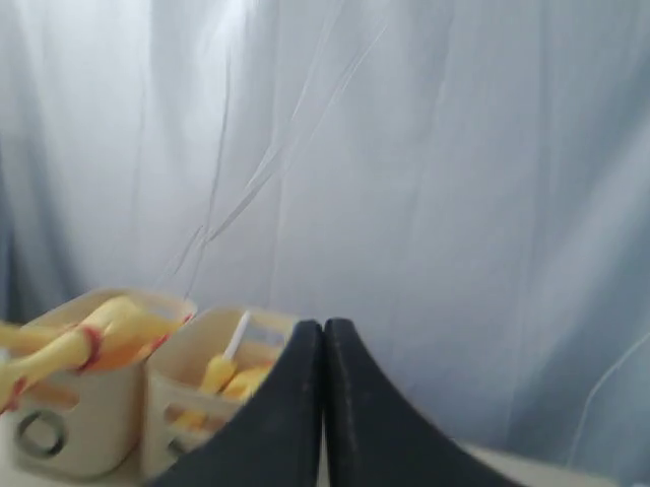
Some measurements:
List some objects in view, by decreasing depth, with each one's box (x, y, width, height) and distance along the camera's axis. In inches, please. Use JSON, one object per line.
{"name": "white curtain", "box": [0, 0, 650, 481], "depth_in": 32.8}
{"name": "beige plastic bin", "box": [141, 308, 157, 171], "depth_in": 27.3}
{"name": "yellow rubber chicken toy", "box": [0, 296, 183, 117], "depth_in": 23.6}
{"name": "beige plastic bin", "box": [8, 289, 188, 190], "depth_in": 23.5}

